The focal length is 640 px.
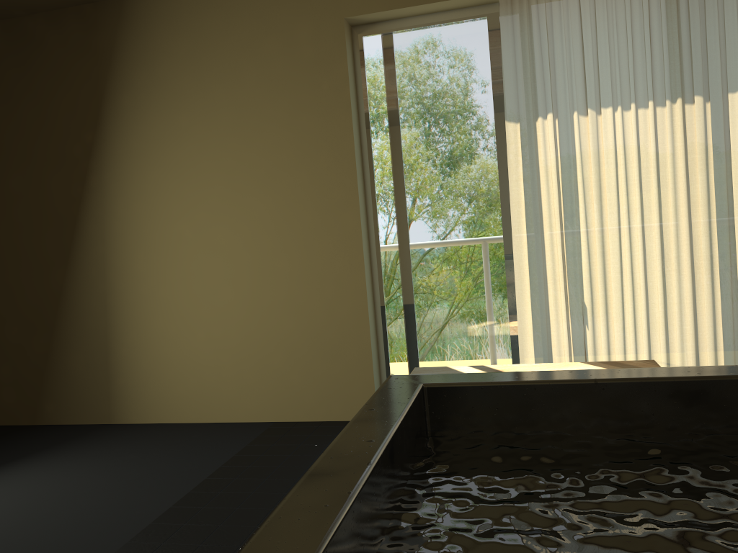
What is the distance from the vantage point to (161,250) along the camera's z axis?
397 centimetres

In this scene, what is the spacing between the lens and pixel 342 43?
3618 mm

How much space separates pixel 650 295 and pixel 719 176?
0.68m

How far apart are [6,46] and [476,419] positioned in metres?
4.17

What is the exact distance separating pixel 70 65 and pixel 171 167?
3.11 ft

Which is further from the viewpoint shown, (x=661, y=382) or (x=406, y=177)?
(x=406, y=177)

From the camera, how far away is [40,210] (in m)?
4.15

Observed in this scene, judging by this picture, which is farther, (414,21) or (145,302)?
(145,302)

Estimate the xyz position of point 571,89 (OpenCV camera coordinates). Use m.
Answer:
(1.05, -0.92, 3.32)

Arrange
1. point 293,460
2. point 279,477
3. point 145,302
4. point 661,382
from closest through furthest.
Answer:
point 661,382, point 279,477, point 293,460, point 145,302

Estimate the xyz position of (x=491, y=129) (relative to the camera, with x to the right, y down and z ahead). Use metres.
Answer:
(0.69, -0.78, 3.63)

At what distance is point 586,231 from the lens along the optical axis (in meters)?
3.36

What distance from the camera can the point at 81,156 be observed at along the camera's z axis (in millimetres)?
4055

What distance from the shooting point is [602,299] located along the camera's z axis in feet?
11.0

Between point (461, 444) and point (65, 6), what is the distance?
3930mm

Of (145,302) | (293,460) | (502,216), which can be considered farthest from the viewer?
(145,302)

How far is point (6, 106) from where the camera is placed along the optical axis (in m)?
4.16

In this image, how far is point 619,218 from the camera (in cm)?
330

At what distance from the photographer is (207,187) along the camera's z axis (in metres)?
3.87

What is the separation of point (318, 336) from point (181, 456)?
3.26ft

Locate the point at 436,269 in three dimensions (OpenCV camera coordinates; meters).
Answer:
(0.40, 0.02, 3.75)

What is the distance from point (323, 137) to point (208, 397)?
1738 millimetres
